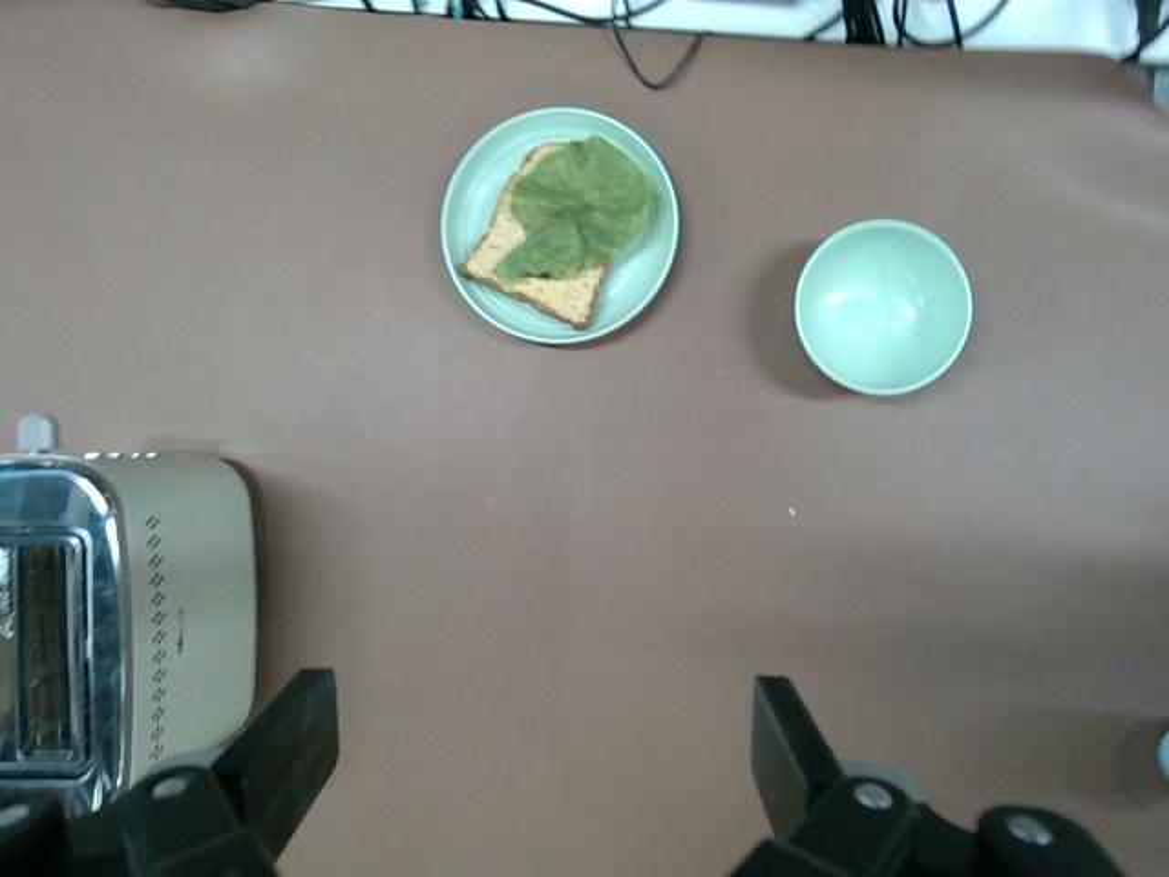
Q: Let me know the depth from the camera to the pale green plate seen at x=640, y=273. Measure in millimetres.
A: Approx. 600 millimetres.
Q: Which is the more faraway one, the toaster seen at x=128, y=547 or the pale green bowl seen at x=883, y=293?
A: The pale green bowl.
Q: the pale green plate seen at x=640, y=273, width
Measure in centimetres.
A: Approx. 20.1 centimetres.
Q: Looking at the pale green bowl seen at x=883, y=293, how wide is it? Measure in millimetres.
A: Approx. 134 millimetres.
